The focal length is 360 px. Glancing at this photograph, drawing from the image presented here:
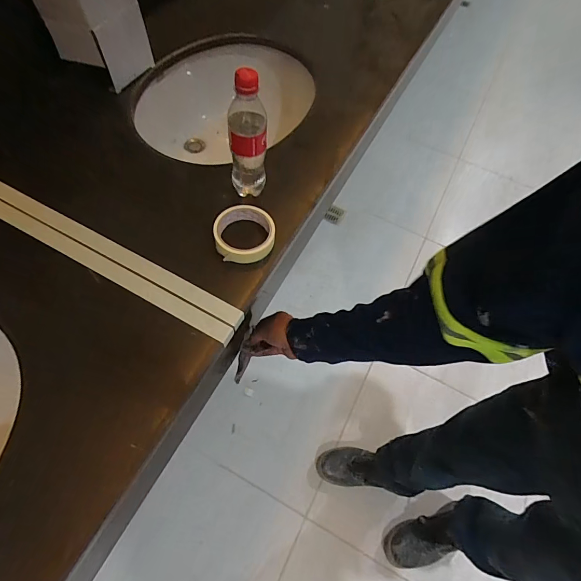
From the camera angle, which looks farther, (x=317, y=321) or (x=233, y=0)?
(x=233, y=0)

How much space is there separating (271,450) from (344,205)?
1.101 meters

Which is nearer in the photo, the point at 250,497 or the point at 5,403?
the point at 5,403

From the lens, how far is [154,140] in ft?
2.910

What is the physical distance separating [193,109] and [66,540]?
0.882m

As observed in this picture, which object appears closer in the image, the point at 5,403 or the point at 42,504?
the point at 42,504

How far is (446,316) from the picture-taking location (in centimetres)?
36.0

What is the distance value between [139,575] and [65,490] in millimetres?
802

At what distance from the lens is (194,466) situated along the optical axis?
1.115 m

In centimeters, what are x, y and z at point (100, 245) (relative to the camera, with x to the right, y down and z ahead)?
(-27.9, -6.7, 52.4)

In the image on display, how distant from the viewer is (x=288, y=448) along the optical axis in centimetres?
118.0

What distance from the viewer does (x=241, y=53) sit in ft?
2.770

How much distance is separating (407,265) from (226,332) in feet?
4.040

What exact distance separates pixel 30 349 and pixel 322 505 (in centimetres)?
98.9

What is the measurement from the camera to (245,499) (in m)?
1.111

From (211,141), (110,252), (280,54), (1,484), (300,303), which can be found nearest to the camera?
(1,484)

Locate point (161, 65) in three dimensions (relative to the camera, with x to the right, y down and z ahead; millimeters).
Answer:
(-273, -473, 751)

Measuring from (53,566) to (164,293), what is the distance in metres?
0.321

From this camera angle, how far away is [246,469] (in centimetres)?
113.9

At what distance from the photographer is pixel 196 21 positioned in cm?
118.2

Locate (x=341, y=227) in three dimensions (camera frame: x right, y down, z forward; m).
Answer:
(0.231, -0.288, 1.630)

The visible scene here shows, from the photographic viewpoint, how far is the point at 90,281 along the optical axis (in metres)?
0.495

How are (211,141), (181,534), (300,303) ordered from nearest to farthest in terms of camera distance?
1. (211,141)
2. (181,534)
3. (300,303)
